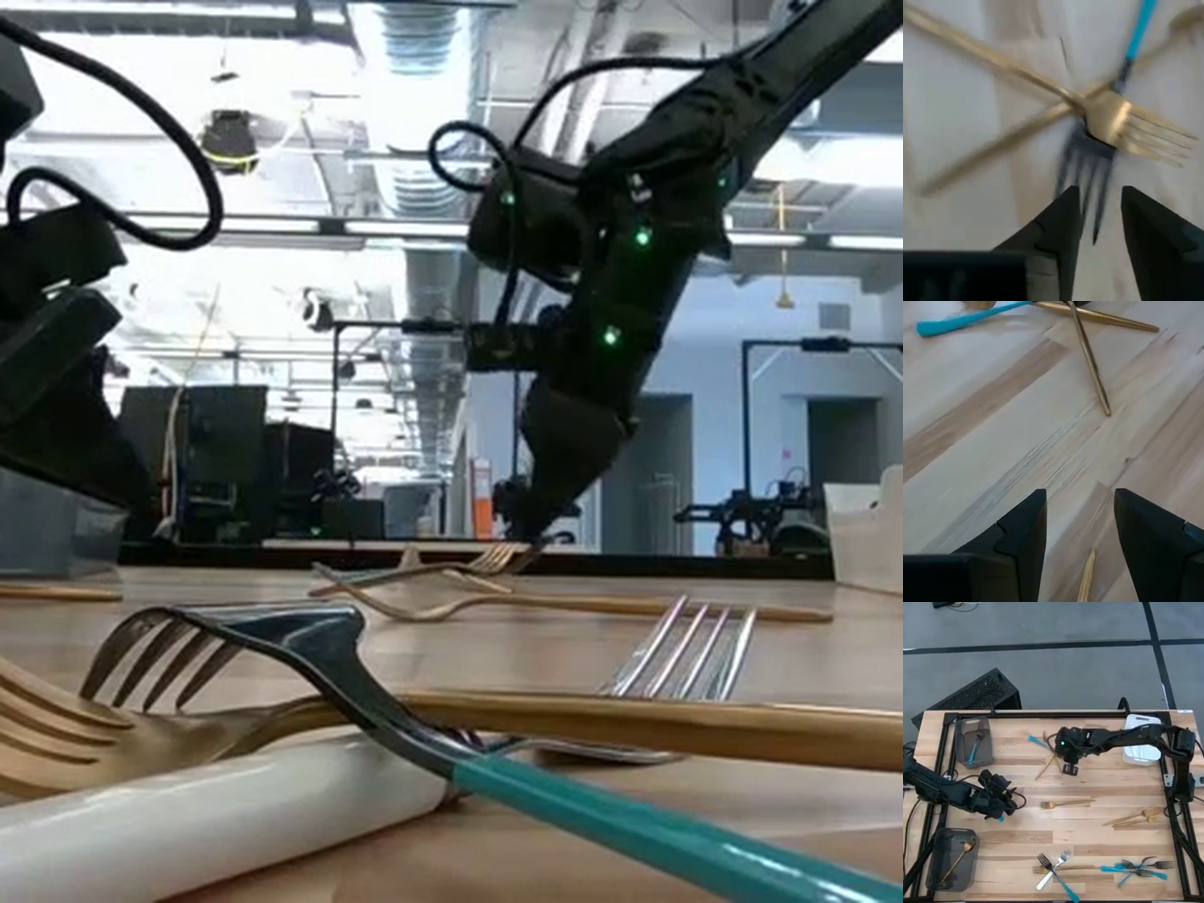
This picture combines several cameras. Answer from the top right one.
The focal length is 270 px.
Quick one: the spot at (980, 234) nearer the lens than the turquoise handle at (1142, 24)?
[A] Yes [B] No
A
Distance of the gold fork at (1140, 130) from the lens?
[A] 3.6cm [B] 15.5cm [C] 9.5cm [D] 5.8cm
B
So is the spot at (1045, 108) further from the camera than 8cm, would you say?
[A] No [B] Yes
B
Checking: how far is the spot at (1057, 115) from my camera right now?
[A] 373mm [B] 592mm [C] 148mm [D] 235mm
C
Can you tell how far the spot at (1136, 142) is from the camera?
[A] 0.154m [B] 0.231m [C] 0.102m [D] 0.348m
A
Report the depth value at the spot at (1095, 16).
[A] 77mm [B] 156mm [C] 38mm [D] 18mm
B
